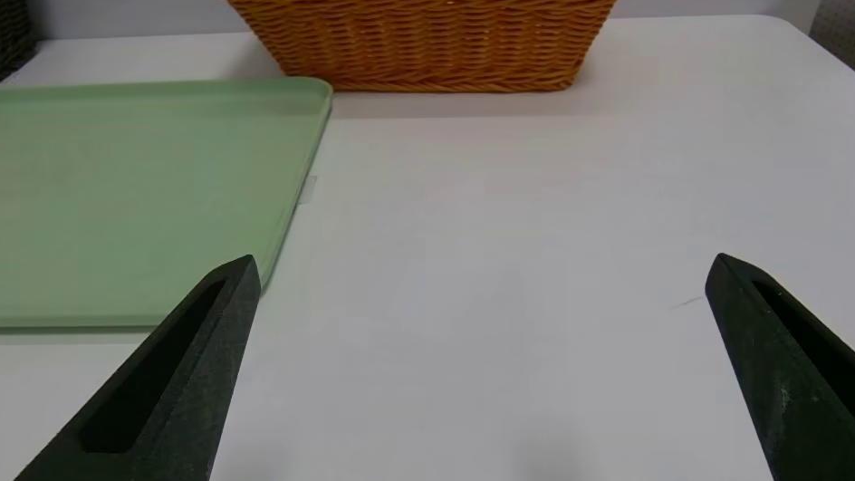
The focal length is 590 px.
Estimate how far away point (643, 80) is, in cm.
45.0
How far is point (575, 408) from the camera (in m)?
0.224
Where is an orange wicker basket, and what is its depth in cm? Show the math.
Position in the image: (371, 29)
Edge pixels: (253, 30), (598, 30)
Size in pixels = 598 - 253 = 345 px
Physical size ~ 24.0 cm
Distance from the camera = focal length * physical size / size in pixels = 590 * 24.0 / 345 = 41.0 cm
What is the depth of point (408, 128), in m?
0.406
